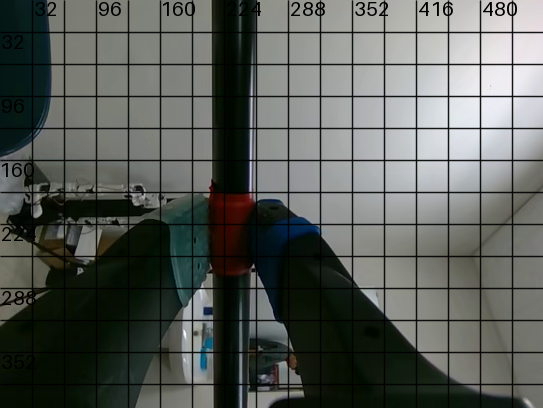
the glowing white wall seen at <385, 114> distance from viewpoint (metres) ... 1.4
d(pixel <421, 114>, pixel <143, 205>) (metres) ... 1.2
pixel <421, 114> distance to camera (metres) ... 1.4
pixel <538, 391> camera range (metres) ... 1.8
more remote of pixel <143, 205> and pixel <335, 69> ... pixel <143, 205>
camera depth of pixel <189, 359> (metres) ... 1.8
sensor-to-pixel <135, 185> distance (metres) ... 1.6
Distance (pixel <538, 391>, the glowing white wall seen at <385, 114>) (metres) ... 1.5
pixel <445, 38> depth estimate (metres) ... 1.1
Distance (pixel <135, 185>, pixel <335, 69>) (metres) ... 0.9
